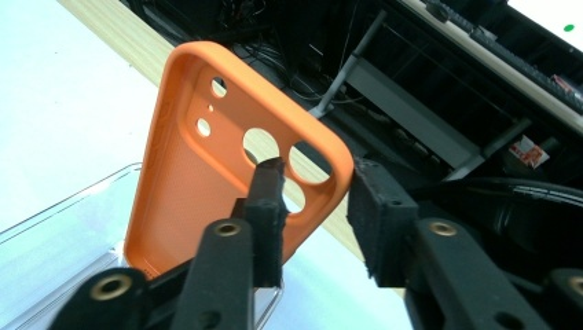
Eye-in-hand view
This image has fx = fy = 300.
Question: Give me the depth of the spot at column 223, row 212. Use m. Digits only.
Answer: 0.119

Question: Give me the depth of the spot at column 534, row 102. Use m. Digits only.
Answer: 0.744

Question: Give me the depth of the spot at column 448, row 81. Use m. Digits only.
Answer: 1.479

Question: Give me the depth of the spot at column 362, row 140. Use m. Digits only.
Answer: 1.722

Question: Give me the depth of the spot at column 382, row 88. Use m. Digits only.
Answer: 1.481

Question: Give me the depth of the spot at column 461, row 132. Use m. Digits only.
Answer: 1.421

